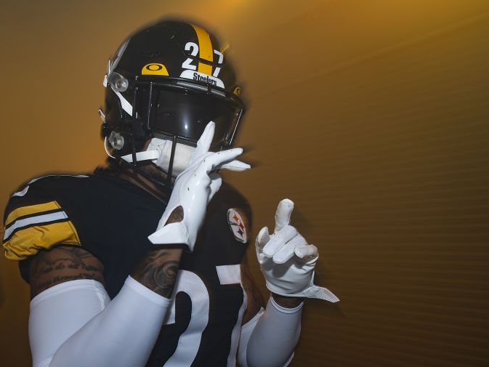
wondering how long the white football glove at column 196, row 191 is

8.8 inches.

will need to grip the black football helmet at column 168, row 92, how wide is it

11.2 inches.

